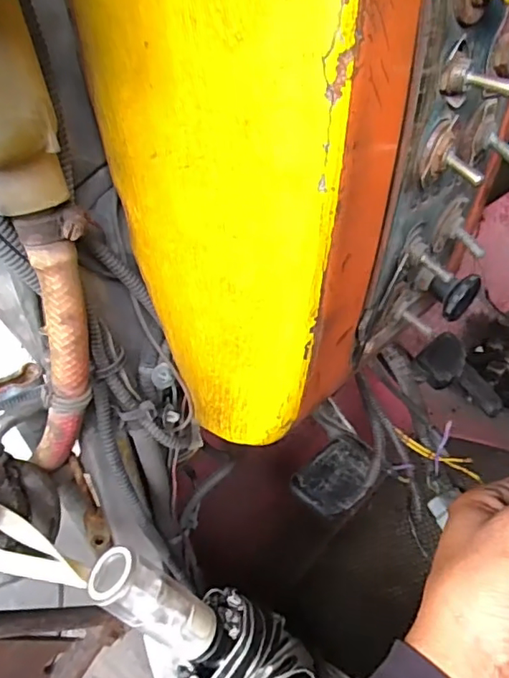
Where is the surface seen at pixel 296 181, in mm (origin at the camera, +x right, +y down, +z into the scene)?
(14, -54, 184)

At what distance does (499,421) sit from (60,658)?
68.3cm

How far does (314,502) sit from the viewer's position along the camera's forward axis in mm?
505

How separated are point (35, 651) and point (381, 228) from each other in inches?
14.89

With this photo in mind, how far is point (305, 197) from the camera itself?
18.5cm

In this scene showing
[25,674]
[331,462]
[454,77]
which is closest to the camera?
[454,77]

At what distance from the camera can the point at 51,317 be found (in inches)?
10.06

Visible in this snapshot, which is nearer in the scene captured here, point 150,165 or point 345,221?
point 345,221

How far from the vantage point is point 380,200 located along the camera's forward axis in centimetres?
21.0

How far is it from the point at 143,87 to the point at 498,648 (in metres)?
0.28

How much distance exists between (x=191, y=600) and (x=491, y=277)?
1.04 m

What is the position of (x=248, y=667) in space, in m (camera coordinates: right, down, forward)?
(-0.004, 0.201, 0.330)

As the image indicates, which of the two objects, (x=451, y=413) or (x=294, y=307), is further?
(x=451, y=413)

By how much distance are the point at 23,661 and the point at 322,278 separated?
14.07 inches

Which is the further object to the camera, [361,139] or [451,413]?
[451,413]

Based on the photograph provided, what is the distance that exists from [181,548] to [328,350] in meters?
0.22

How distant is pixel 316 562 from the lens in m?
0.66

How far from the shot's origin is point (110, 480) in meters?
0.33

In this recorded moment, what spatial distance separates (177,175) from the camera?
228mm

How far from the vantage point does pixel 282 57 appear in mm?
165

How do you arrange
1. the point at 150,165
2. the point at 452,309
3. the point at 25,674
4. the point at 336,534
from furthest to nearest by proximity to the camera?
the point at 336,534 → the point at 25,674 → the point at 452,309 → the point at 150,165

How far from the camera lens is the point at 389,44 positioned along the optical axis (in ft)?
0.54

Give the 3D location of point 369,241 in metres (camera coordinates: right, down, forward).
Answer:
(0.047, -0.040, 0.220)
